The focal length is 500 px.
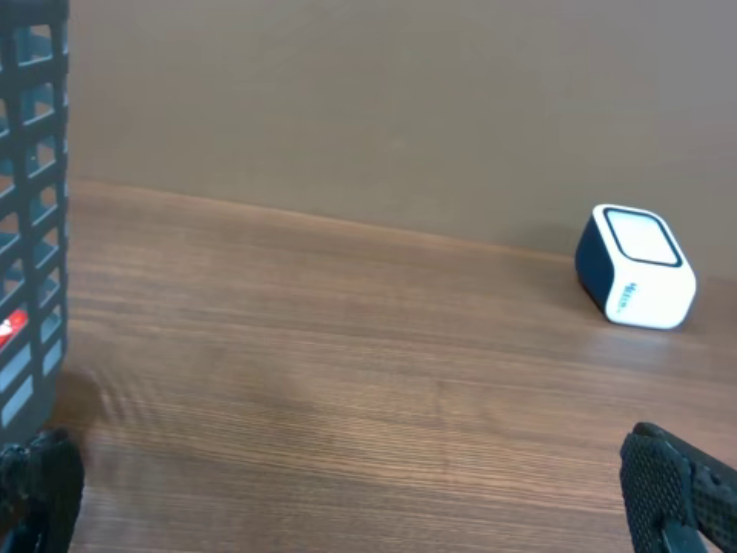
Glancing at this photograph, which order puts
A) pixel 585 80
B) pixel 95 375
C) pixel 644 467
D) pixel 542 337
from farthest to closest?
1. pixel 585 80
2. pixel 542 337
3. pixel 95 375
4. pixel 644 467

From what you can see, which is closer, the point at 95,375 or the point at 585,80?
the point at 95,375

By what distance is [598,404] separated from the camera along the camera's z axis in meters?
0.395

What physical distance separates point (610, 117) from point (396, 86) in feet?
0.815

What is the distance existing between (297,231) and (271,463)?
32.4 cm

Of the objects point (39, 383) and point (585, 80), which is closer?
point (39, 383)

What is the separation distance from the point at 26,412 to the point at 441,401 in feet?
0.852

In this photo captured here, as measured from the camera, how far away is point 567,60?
54.3 cm

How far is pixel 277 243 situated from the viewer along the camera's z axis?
542 mm

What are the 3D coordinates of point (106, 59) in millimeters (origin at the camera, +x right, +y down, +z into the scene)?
(-289, -240, 544)

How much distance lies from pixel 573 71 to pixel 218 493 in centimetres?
53.9

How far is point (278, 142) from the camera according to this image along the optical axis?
0.588 meters

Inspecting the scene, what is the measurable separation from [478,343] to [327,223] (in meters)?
0.253

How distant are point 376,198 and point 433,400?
0.317 metres

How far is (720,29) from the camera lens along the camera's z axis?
0.527m

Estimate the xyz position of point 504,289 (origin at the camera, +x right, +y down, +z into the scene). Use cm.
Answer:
(14.5, 1.4, 53.6)

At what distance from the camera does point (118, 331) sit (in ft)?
1.235

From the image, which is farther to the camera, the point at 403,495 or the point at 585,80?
the point at 585,80

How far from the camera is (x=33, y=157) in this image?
0.217m

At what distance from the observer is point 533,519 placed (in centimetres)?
29.3

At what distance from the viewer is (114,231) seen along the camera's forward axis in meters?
0.507

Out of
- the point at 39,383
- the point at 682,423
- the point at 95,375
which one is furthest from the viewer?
the point at 682,423

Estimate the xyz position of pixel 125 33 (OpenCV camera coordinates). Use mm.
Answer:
(-263, -263, 531)
